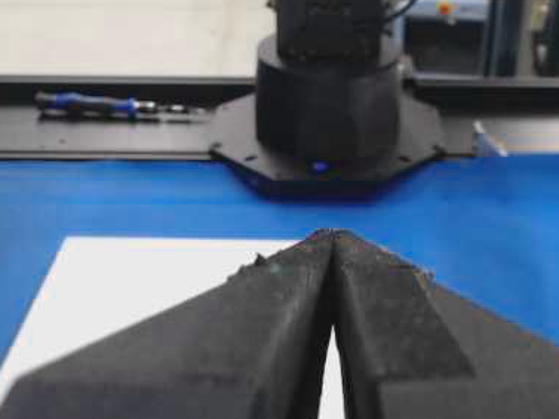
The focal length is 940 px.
Between the spot at column 141, row 61 and the spot at column 335, row 169, which is nearer the lens?
The spot at column 335, row 169
Depth reading at the spot at column 389, row 176? A rough figure will do. Write numbers in words.
Seven hundred seventy-three millimetres
Between the spot at column 220, row 219 and the spot at column 146, row 94, what's closest to the camera?
The spot at column 220, row 219
Measure the spot at column 389, row 176 to the spot at column 220, row 219, straight line. A rough figure will do. Write numbers in words.
One hundred forty-four millimetres
